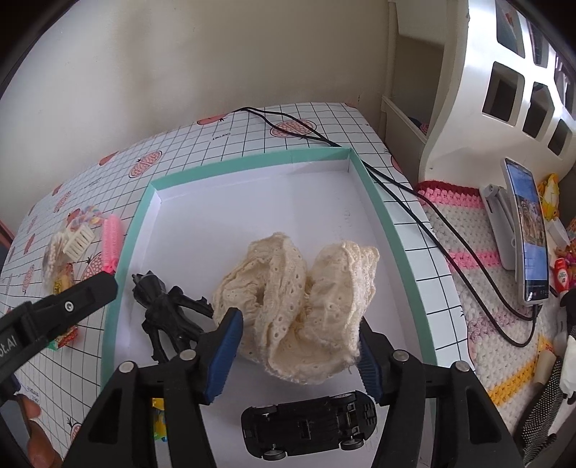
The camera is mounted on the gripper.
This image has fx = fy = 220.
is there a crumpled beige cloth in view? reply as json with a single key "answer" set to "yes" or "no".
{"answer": "yes"}
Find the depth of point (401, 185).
215 mm.
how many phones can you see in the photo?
there's one phone, over on the right.
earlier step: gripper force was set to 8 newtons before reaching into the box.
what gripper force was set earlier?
8 newtons
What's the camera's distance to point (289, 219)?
199 mm.
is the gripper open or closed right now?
the gripper is open.
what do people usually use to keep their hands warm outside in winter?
gloves or mittens
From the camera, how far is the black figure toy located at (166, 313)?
133 mm.
